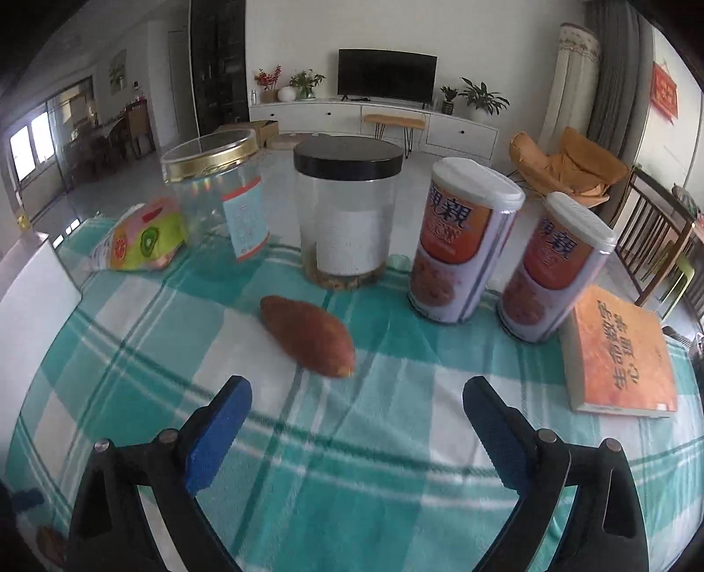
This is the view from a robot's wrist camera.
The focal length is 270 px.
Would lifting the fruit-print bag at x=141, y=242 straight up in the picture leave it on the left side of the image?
yes

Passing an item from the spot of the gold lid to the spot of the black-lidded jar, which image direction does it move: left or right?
right

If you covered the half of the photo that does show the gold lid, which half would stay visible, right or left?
right

